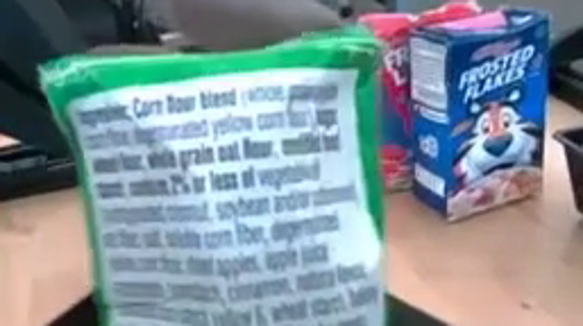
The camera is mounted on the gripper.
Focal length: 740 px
Operator: The spot at (x=411, y=103) and the narrow printed side panel near (x=230, y=234): which is further from the camera?
Robot: The more distant is the spot at (x=411, y=103).
Operator: Is the spot at (x=432, y=116) more in the foreground than the spot at (x=19, y=80)? (Y/N)
Robot: N
Operator: Is the spot at (x=323, y=322) further away from the camera than the spot at (x=461, y=313)? (Y/N)
Robot: N
Operator: I need to know: is the spot at (x=112, y=263) over 14 centimeters from the camera? (Y/N)
Robot: N
Operator: Distance of the spot at (x=166, y=195) from the lens? Measure in centimetres.
Robot: 7.8 centimeters, roughly.
